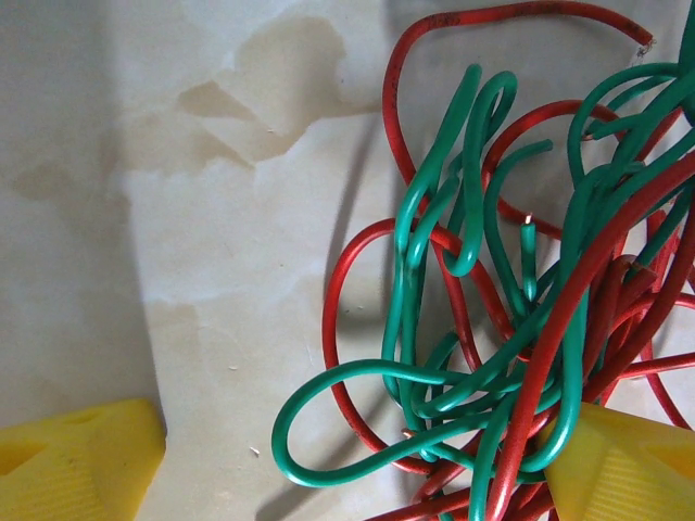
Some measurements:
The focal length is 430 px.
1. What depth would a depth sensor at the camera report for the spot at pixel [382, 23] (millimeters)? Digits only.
102
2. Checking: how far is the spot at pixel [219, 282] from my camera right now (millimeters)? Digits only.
95
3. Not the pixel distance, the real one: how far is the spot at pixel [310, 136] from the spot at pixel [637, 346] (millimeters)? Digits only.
84
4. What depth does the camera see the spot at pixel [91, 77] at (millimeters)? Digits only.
85
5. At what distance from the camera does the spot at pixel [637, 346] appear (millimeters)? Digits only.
87
